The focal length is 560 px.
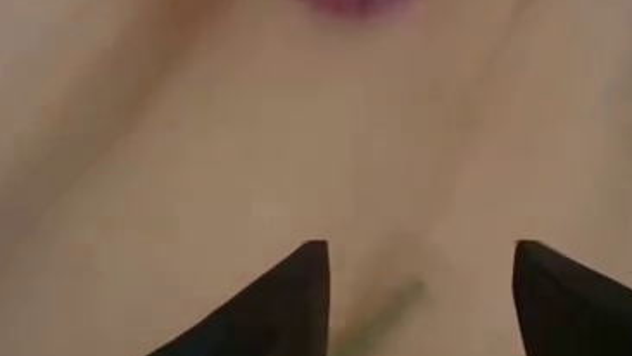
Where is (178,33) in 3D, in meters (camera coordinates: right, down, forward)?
(-0.059, -0.063, 0.249)

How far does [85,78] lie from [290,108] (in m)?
0.085

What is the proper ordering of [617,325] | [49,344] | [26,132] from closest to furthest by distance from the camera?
[617,325] → [49,344] → [26,132]

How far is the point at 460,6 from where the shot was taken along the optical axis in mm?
261

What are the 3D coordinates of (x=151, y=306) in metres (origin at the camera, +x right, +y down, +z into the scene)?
(-0.059, 0.047, 0.210)

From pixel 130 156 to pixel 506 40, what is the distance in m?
0.174

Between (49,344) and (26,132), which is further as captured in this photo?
(26,132)

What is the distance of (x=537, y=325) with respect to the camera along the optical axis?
8.9 centimetres

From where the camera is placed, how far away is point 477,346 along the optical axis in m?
0.208

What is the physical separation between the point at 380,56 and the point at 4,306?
0.576ft

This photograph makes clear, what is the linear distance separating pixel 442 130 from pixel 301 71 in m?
0.067

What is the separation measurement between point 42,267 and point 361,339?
4.70 inches

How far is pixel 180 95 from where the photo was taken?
9.42 inches

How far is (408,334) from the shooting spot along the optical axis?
20.9 centimetres

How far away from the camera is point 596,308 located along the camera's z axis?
0.073 meters

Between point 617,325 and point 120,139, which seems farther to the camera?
point 120,139

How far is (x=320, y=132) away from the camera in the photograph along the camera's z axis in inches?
9.30

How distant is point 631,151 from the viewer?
0.783 ft

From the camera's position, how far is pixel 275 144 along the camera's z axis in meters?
0.234

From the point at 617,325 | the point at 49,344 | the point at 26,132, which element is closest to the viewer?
the point at 617,325

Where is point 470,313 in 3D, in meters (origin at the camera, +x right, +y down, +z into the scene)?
(0.060, 0.053, 0.212)

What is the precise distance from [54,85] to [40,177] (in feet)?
0.130
